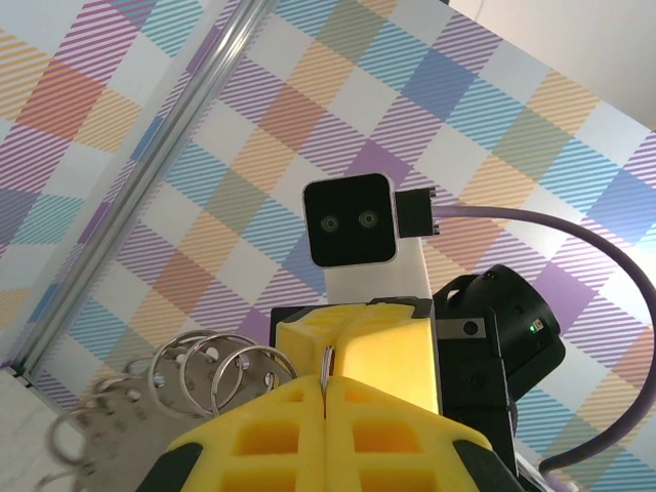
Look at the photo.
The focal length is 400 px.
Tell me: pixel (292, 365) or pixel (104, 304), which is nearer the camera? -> pixel (292, 365)
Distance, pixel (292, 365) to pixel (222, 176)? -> 64.3 centimetres
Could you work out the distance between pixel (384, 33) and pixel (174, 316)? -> 61.2 centimetres
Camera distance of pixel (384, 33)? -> 66.1 centimetres
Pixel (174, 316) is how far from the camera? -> 73.4 centimetres
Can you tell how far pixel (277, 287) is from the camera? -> 70.4 centimetres
